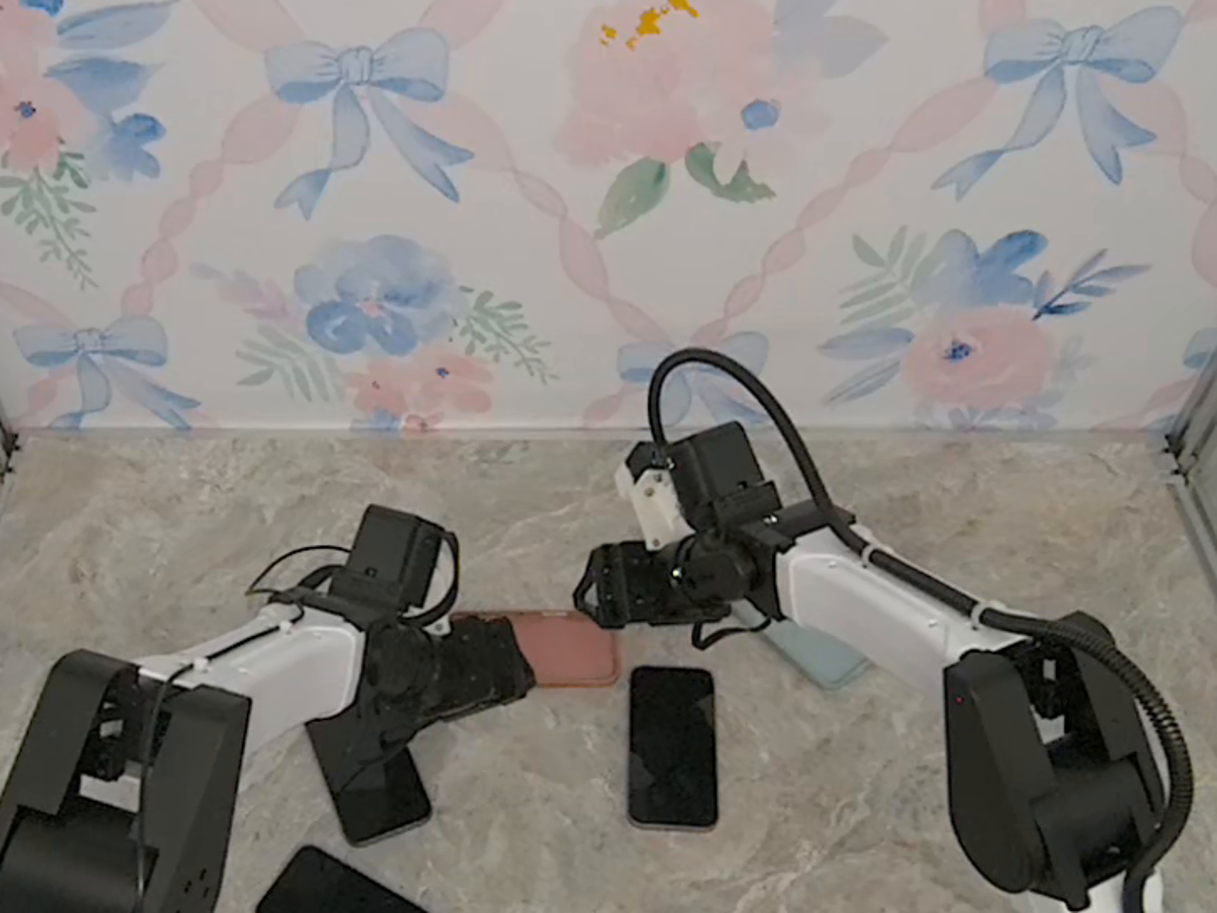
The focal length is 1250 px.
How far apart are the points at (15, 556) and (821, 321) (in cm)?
77.5
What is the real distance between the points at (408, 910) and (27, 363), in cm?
65.5
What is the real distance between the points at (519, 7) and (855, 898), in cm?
71.5
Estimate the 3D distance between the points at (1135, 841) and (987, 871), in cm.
7.4
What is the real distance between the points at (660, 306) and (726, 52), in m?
0.244
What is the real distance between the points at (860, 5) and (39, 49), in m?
0.624
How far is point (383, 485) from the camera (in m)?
1.199
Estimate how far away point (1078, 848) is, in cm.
63.8
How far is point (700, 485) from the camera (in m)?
0.901
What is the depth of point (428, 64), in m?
0.974
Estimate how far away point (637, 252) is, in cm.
110.5
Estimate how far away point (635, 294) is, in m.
1.148
